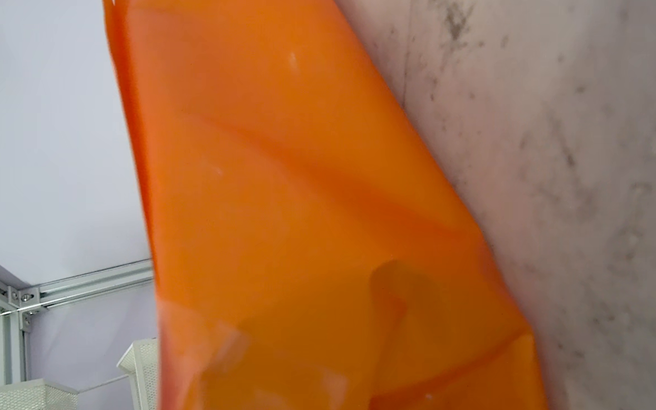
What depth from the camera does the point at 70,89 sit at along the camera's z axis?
1.320 ft

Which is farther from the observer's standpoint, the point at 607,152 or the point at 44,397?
the point at 44,397

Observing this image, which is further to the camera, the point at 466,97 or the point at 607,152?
the point at 466,97

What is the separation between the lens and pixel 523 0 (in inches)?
2.94

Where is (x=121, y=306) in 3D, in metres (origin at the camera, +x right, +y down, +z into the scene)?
(-0.358, 0.169, 0.673)

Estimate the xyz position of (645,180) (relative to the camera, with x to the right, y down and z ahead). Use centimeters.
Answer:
(5.2, -0.4, 5.8)

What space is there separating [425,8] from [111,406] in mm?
692

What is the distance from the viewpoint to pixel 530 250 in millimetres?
82

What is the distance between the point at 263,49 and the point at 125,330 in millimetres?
687

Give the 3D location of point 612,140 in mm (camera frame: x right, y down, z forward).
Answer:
(49, -10, 62)

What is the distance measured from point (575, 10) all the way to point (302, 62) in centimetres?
6.0

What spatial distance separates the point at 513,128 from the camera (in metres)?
0.082

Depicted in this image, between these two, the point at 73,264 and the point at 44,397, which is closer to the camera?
the point at 44,397

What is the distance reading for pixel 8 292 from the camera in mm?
616

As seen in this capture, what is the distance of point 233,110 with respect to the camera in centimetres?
9.2

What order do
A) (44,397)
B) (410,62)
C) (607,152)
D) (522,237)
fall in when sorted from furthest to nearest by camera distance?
(44,397) > (410,62) > (522,237) > (607,152)

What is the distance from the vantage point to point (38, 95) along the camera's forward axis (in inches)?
15.62

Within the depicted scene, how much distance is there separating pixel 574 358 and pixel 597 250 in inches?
0.97

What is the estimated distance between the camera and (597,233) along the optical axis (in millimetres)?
67

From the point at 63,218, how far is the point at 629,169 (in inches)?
25.03

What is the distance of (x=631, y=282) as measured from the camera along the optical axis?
0.062m

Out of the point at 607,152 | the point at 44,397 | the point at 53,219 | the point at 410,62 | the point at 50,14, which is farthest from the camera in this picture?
the point at 53,219
